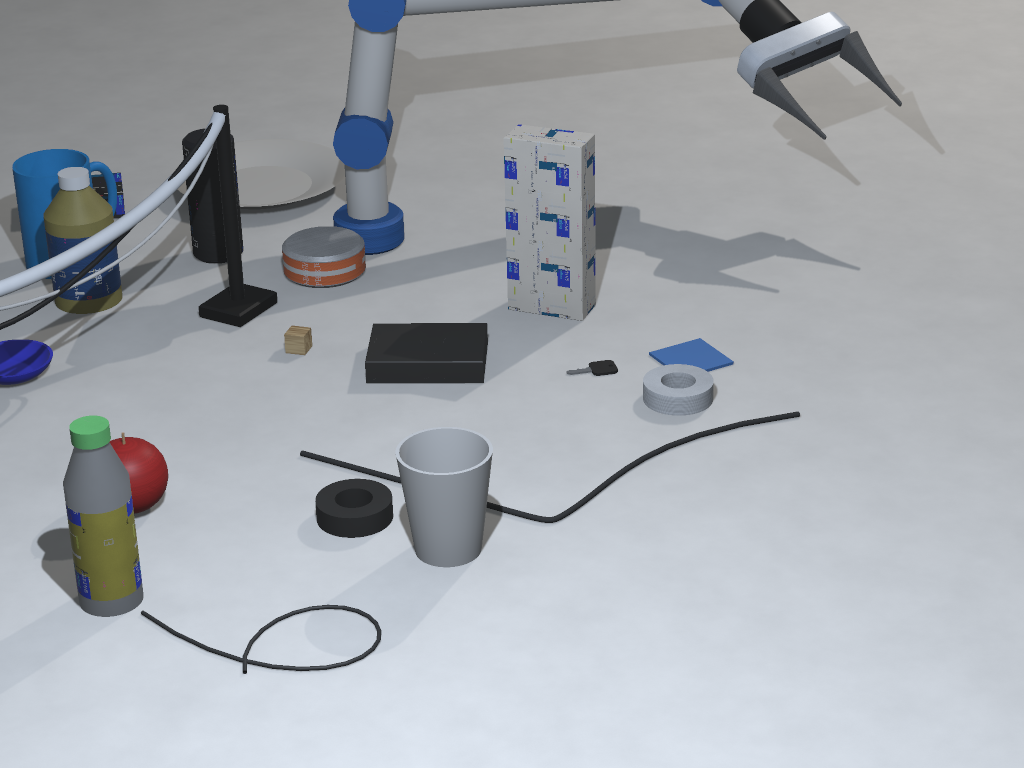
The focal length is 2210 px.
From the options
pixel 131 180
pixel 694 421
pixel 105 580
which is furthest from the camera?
pixel 131 180

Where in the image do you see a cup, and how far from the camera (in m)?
[446,492], 1.740 m

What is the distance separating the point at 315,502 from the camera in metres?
1.841

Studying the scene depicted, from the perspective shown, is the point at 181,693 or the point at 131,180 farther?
the point at 131,180

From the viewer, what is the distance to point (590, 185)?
2.130 meters

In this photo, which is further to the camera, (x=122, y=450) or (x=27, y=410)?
(x=27, y=410)

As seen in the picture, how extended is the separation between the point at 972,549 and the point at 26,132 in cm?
136.7

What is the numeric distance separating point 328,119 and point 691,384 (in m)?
0.818

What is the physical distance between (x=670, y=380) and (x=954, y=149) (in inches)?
26.83

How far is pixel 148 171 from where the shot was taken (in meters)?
2.542

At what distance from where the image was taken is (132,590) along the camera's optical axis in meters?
1.732

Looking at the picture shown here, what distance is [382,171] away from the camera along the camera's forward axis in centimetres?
230.3

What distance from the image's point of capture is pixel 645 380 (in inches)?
79.53

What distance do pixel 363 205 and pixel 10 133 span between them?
1.901 ft

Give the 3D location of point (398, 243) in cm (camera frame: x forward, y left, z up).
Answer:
(233.3, 12.0, 14.8)

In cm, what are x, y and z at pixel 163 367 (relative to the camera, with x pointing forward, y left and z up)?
(210.6, 33.2, 1.6)

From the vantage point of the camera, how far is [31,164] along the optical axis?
90.42 inches

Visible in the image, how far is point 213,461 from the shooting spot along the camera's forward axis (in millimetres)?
1945
